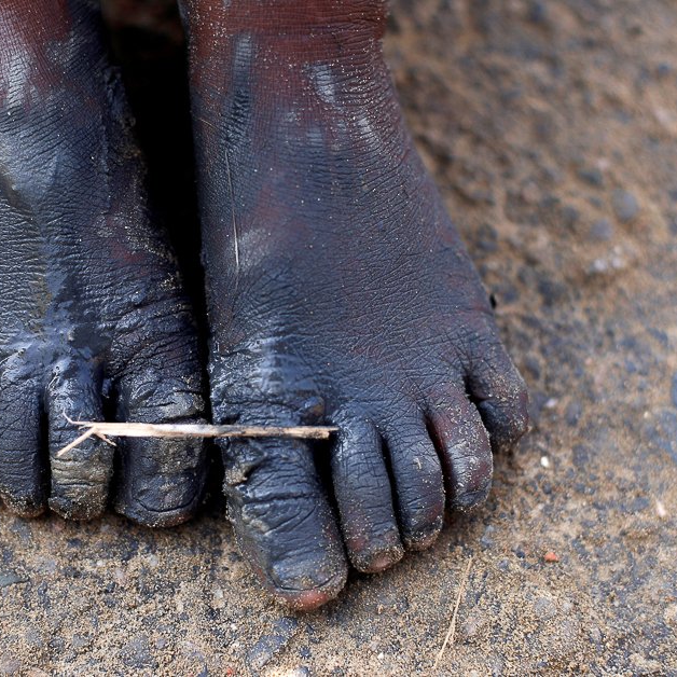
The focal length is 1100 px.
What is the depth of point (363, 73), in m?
0.298
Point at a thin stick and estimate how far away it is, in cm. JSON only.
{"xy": [189, 431], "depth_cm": 28.0}
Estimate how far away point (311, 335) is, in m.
0.289
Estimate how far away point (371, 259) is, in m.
0.296
